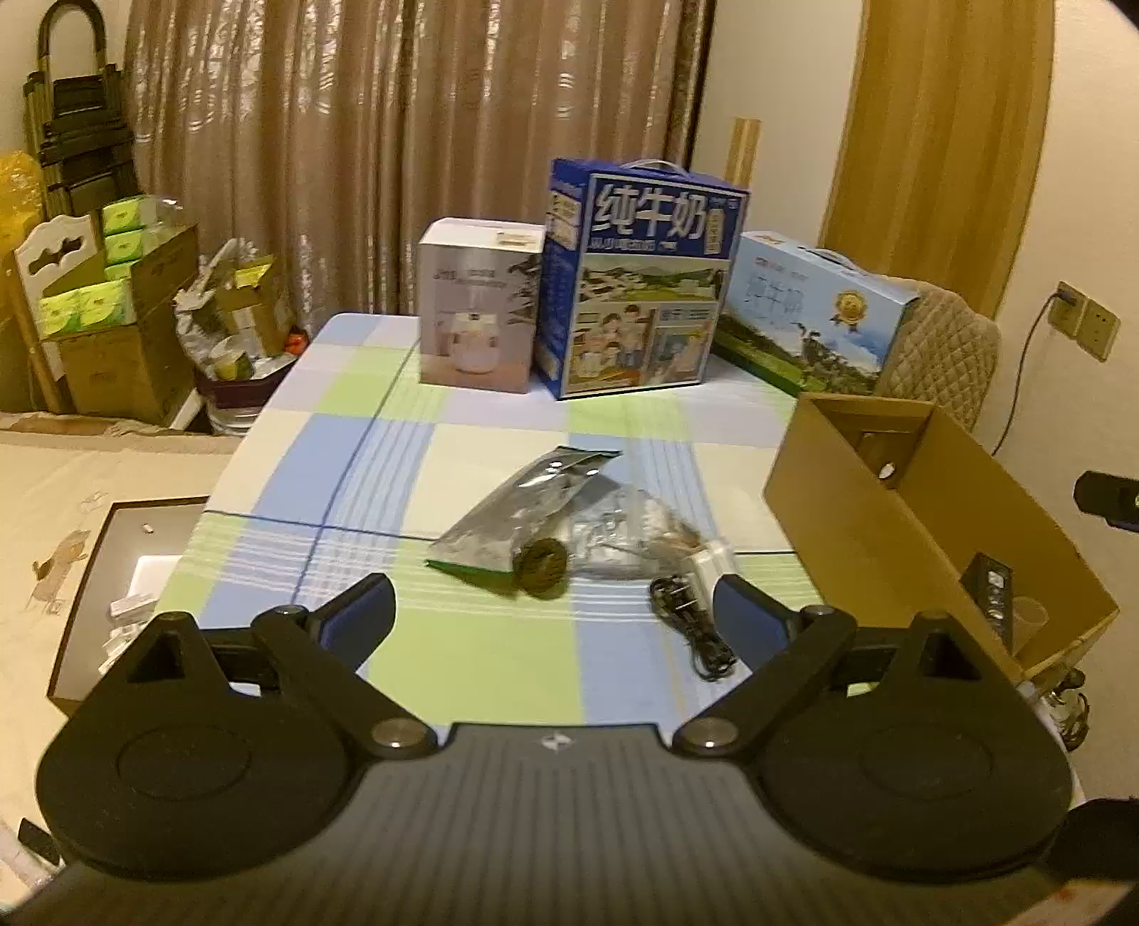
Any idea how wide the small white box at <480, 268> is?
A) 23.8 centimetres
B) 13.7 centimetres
B)

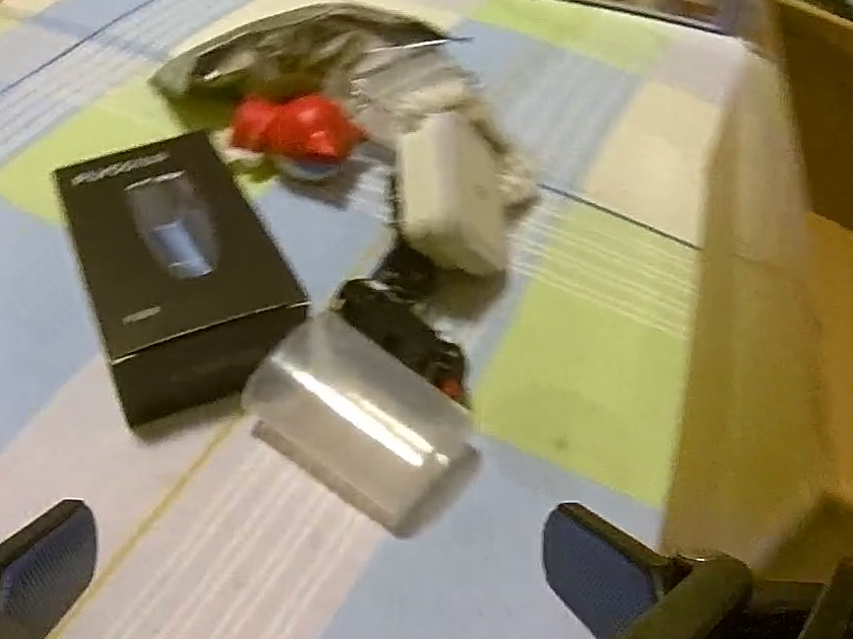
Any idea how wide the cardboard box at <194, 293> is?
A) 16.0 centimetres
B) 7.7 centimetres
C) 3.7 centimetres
B)

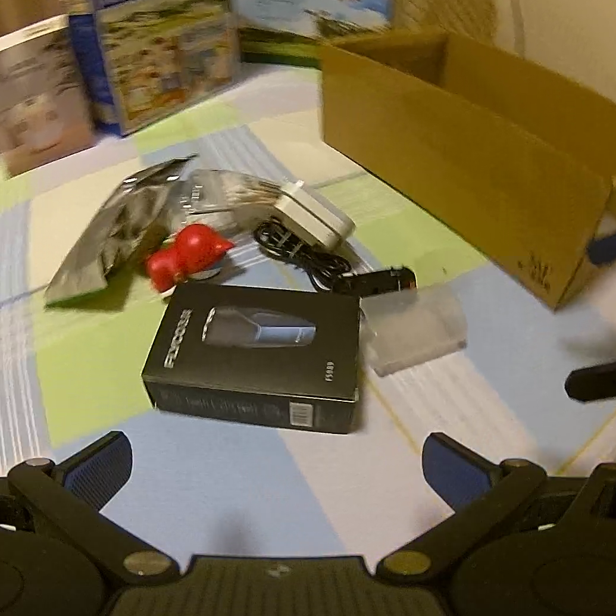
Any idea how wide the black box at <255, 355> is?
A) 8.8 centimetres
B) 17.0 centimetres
A)

